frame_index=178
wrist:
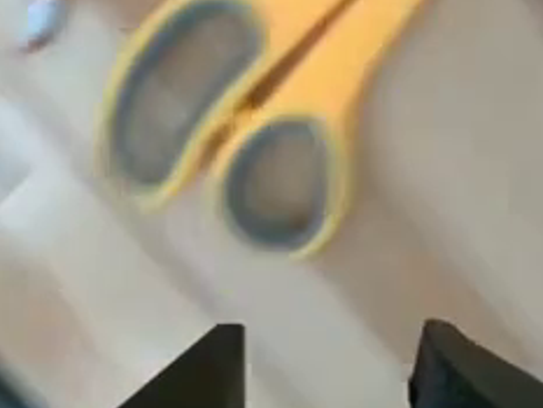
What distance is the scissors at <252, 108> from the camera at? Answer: ~21.2 centimeters
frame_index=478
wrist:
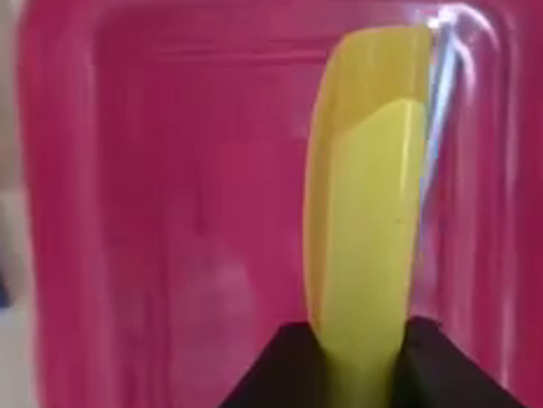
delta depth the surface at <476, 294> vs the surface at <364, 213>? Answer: ~14.0 centimeters
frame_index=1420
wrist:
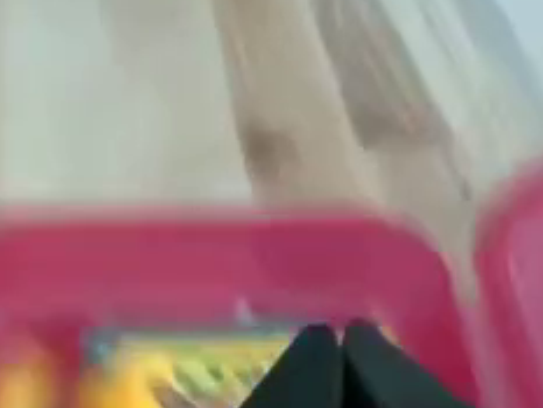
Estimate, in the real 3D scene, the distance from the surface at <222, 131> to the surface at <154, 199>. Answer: ~4.1 centimeters
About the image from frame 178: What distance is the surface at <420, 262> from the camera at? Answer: ~22.0 centimeters
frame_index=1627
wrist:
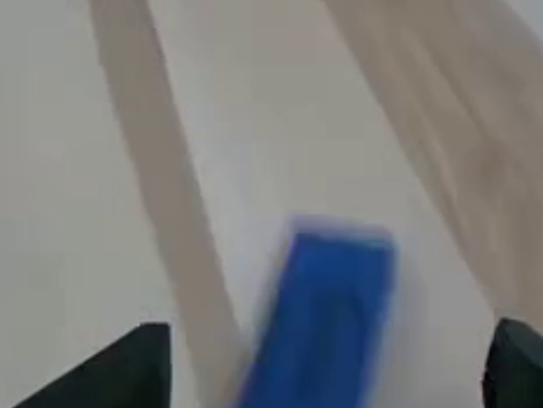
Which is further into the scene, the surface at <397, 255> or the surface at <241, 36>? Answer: the surface at <241, 36>
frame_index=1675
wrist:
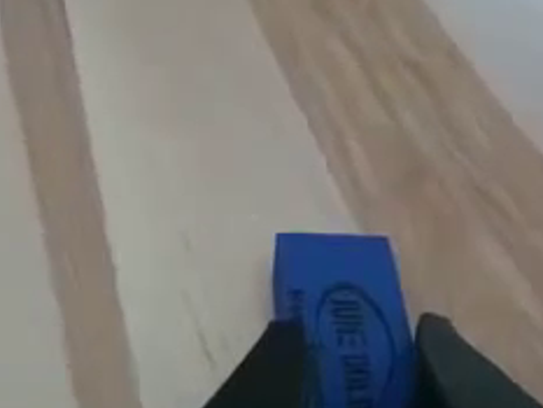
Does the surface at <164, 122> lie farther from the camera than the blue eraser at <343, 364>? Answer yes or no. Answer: yes
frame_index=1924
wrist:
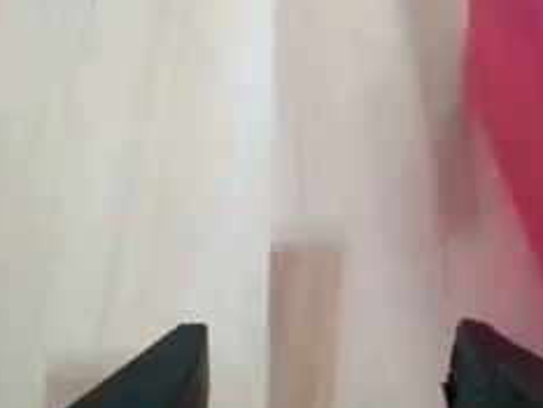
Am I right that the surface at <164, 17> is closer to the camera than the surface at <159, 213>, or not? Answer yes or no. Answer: no
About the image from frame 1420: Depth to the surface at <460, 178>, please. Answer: ~28.2 centimeters
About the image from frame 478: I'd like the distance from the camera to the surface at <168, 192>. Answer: ~21.9 centimeters
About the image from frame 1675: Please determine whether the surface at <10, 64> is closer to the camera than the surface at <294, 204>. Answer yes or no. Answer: no
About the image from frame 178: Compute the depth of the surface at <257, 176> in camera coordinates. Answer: ~22.2 centimeters
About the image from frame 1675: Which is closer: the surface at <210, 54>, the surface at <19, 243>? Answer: the surface at <19, 243>
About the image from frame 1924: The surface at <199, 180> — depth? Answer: ~17.1 centimeters
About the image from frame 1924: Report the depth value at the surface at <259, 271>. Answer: ~15.8 centimeters
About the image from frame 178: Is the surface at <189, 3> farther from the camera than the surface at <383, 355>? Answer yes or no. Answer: no
